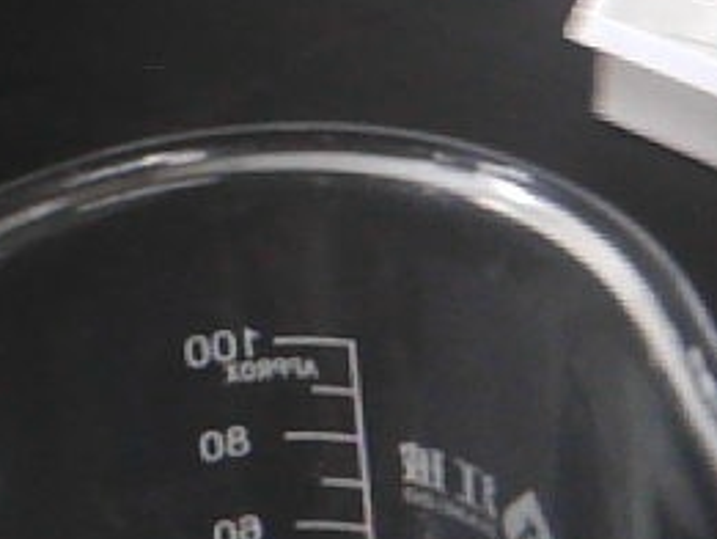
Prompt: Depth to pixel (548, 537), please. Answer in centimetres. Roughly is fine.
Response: Its depth is about 12 cm.

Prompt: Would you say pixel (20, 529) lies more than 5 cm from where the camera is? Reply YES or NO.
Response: YES

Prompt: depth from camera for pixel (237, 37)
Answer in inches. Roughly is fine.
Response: 30 in, roughly.

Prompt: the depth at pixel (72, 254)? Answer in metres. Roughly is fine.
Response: Roughly 0.12 m from the viewpoint.

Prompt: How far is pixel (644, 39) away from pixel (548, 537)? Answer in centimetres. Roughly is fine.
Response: Close to 57 cm.

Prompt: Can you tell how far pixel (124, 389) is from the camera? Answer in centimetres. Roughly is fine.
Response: About 13 cm.

